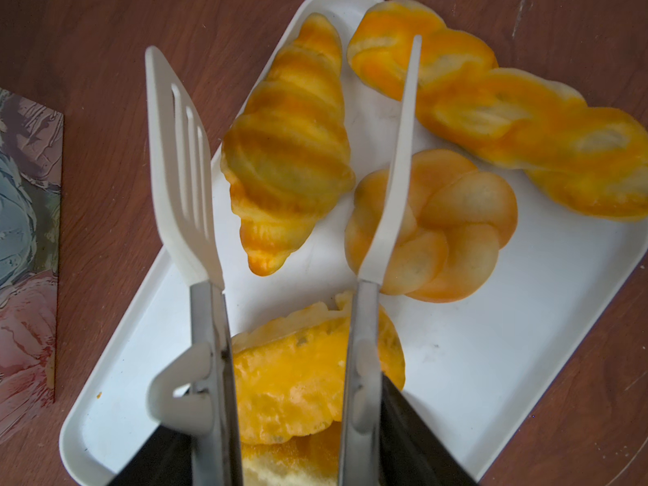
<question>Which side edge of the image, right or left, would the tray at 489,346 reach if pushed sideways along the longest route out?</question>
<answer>left</answer>
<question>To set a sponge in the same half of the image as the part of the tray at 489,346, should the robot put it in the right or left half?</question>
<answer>right</answer>
